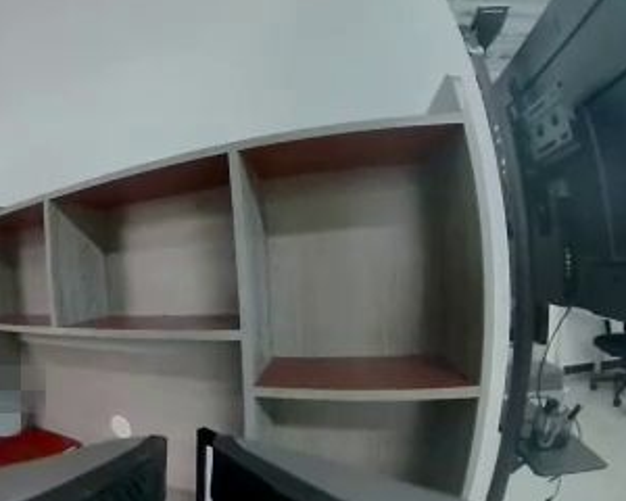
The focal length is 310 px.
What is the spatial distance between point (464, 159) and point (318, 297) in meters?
0.253

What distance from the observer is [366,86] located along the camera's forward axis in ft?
1.557

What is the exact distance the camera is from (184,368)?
46.5cm

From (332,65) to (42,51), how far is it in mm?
711

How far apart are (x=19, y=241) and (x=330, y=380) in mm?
722

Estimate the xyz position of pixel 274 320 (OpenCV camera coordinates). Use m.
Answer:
(-0.054, 0.103, 0.462)

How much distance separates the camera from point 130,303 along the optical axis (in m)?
0.482

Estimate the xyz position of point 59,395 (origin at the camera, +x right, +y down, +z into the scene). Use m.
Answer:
(-0.527, 0.318, 0.481)

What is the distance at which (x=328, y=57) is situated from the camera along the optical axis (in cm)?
48.1

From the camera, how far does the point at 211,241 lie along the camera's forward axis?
479 millimetres

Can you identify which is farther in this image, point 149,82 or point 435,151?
point 149,82

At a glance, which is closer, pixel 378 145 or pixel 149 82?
pixel 378 145

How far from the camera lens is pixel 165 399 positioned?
46.6 centimetres

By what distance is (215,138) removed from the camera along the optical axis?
0.484m

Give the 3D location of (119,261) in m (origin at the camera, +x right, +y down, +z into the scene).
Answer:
(-0.340, 0.016, 0.488)

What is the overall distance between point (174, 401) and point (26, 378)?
1.414 feet

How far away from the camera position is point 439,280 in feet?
1.479

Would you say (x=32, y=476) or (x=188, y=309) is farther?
(x=188, y=309)

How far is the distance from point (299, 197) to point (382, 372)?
10.34 inches

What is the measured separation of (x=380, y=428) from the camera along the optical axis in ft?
1.456

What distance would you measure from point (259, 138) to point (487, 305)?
29.3 centimetres
